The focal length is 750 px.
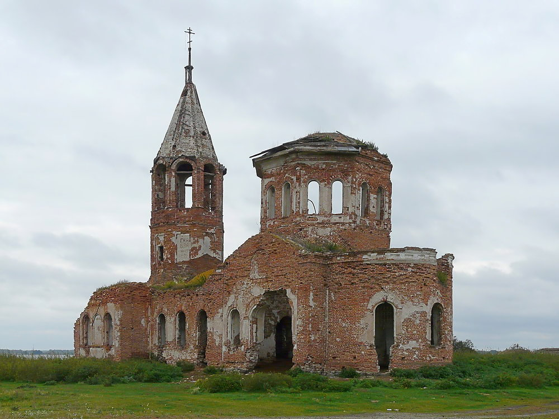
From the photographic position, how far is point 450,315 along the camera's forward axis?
2495 cm

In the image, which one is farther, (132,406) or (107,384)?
(107,384)

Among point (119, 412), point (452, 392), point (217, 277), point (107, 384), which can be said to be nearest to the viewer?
point (119, 412)

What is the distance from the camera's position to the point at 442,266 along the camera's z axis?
24859 mm

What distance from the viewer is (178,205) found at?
3525cm

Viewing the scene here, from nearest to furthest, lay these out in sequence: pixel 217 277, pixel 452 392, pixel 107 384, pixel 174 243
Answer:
pixel 452 392 → pixel 107 384 → pixel 217 277 → pixel 174 243

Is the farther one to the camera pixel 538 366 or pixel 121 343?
pixel 121 343

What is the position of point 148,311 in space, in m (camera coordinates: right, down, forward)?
(-5.75, 4.47, 32.72)

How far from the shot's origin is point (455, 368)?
77.3 ft

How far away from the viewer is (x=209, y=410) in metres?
16.6

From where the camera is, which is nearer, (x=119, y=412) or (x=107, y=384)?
(x=119, y=412)

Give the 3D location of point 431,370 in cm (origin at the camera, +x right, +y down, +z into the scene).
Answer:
(467, 496, 2297)

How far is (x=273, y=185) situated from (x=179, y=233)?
701 cm

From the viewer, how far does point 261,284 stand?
26.4 m

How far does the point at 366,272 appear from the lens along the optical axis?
2417 centimetres

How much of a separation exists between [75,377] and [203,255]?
10.9 m

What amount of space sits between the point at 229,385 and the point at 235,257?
307 inches

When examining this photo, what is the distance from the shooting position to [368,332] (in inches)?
941

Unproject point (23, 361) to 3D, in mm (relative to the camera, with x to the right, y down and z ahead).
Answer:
(-9323, 5541, 27141)

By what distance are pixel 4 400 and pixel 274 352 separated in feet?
39.8

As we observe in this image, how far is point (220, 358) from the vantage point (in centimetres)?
2773

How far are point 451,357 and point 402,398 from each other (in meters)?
6.31

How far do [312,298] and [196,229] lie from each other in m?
11.7
